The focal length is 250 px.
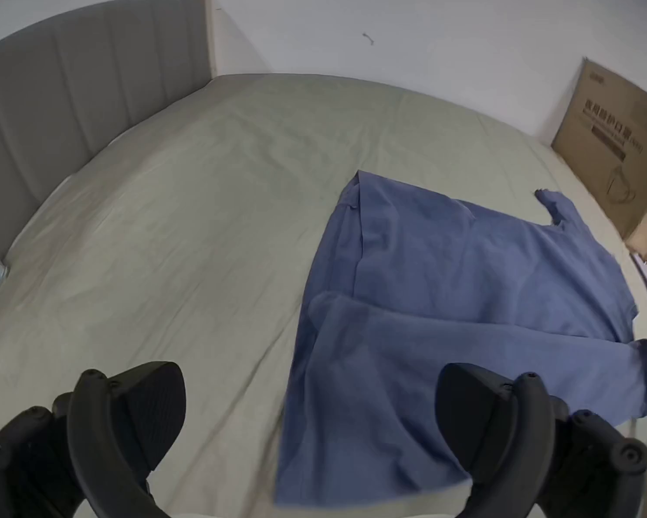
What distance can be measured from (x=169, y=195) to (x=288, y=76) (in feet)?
2.319

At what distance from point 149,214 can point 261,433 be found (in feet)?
0.878

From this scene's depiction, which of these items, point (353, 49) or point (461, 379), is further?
point (353, 49)

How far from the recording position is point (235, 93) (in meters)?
0.562

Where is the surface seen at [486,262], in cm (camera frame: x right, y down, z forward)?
(17.9, 0.5, 23.6)

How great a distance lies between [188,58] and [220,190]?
0.689m

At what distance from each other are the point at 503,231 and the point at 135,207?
478mm

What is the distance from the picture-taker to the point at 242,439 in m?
0.134

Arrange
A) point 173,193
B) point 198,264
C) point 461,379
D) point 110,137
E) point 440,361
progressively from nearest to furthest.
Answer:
point 461,379 → point 440,361 → point 198,264 → point 173,193 → point 110,137

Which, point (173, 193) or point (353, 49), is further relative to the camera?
point (353, 49)

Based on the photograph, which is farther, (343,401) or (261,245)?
(261,245)

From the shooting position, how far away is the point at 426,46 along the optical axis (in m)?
0.611

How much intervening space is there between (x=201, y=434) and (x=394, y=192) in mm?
302

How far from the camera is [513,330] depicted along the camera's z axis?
0.190 metres

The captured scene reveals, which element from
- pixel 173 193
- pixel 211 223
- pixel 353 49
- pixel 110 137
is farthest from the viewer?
pixel 353 49

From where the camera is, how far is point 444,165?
0.381m

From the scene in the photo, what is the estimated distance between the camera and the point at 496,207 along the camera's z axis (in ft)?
1.064

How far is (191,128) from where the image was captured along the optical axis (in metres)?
0.403

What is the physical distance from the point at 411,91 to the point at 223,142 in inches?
28.80

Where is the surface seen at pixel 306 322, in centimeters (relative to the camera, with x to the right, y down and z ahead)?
(-1.3, 5.0, 19.3)

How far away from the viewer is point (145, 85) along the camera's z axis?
0.427 metres

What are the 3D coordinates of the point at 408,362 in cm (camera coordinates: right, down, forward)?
(6.6, 8.1, 17.6)

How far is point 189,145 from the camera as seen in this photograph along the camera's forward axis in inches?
14.06
